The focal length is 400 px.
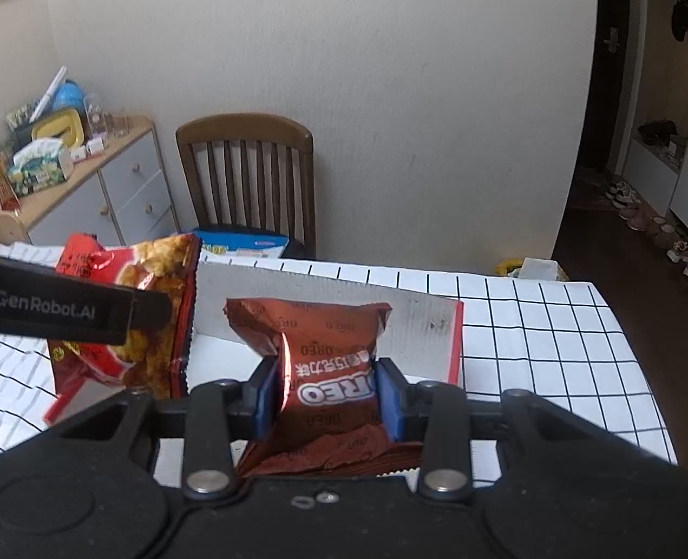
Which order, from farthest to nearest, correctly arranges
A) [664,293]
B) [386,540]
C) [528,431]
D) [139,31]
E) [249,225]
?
[664,293]
[249,225]
[139,31]
[528,431]
[386,540]

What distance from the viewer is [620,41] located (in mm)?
1888

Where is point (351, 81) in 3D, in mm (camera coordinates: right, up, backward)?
(23, 521, -972)

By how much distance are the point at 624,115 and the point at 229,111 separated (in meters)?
2.64

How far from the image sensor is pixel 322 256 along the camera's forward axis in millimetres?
1336

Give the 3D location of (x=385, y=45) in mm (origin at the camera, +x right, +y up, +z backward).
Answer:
(109, 595, -899)

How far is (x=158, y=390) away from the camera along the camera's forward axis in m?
0.18

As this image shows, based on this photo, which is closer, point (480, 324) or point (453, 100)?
point (480, 324)

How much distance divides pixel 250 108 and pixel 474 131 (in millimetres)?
628

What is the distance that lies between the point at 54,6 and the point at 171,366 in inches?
53.27

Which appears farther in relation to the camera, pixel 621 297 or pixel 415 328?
pixel 621 297

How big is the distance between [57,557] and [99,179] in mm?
1039

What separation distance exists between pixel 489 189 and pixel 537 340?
82.3cm

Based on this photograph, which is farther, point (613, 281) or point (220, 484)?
point (613, 281)

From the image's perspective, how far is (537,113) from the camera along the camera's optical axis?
0.96 m

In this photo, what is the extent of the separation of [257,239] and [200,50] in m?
0.57

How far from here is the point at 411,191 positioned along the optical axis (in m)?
1.17

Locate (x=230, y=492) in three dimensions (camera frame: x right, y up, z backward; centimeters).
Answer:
(-1.7, -3.3, -5.4)

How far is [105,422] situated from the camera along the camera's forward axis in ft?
0.25

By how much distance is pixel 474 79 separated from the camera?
93.1cm

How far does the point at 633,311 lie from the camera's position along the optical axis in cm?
146.7

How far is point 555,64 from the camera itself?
2.831 feet

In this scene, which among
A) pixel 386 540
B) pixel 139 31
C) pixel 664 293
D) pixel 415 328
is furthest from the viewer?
pixel 664 293
